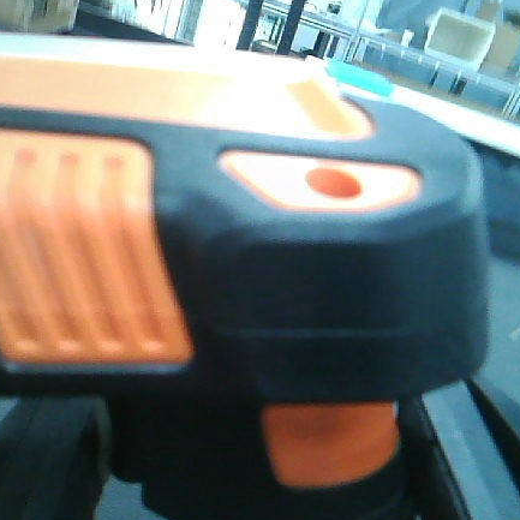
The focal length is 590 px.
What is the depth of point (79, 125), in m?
0.063
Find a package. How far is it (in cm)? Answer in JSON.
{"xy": [28, 4], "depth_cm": 78.5}
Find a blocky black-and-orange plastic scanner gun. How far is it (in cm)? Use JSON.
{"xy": [211, 244], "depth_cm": 5.5}
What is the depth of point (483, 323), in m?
0.065
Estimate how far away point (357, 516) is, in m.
0.076
